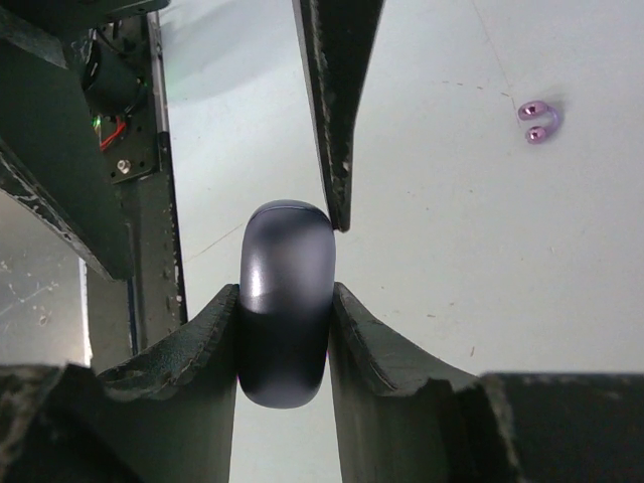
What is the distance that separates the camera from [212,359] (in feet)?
0.286

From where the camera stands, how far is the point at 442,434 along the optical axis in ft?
0.167

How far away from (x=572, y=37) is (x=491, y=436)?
0.371 metres

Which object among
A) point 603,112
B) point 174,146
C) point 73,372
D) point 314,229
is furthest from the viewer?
point 174,146

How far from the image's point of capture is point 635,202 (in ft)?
0.992

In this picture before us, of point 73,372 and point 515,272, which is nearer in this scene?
point 73,372

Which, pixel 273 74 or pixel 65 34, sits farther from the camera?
pixel 273 74

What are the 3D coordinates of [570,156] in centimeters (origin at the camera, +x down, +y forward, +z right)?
(-6.0, 31.8, 17.4)

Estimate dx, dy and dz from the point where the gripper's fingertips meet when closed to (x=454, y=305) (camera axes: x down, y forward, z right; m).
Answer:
(0.030, 0.181, 0.110)

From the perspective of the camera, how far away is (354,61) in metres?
0.094

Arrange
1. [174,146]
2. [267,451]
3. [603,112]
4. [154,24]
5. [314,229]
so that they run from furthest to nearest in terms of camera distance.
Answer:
[154,24] > [174,146] > [267,451] > [603,112] > [314,229]

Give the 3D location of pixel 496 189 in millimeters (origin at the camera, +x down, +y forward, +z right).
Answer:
(-38, 331, 128)

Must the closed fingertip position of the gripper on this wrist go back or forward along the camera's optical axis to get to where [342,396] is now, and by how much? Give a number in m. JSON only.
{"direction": "back", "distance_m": 0.036}

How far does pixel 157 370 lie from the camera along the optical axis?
0.072 m

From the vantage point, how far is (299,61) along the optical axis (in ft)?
1.311

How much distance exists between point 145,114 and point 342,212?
390mm

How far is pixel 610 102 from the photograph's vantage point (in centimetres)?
31.5

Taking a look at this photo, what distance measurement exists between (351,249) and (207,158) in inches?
6.81

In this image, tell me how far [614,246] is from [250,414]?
303 mm

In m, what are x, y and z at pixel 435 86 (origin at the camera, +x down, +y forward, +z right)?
(-0.125, 0.356, 0.090)

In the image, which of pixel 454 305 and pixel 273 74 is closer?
pixel 454 305

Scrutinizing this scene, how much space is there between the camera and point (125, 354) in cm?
41.5

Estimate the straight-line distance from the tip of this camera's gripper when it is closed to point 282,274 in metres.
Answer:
0.035

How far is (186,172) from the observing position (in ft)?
1.398

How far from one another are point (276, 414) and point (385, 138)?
0.248m

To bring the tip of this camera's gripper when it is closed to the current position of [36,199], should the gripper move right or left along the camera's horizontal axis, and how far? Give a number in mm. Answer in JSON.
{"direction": "left", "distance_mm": 60}

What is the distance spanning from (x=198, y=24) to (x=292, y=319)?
1.416ft
